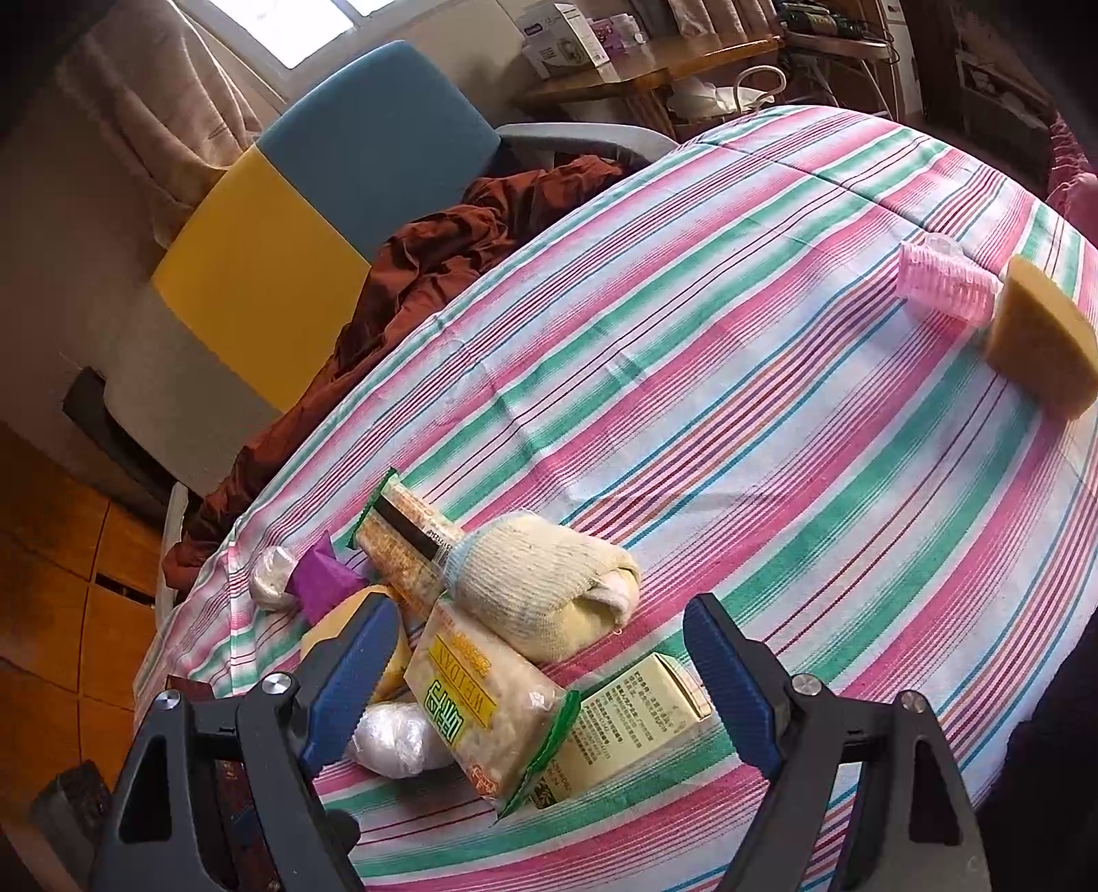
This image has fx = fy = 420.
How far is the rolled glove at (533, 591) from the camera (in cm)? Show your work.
Actual size ~ 5.2 cm
Edge pixels: (499, 637), (579, 533)
Apparent size = sqrt((579 - 499)**2 + (637 - 533)**2) = 131 px
Depth = focal length * actual size / apparent size = 420 * 5.2 / 131 = 16.7 cm
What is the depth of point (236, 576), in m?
0.362
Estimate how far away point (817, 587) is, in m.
0.138
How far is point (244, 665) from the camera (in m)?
0.298
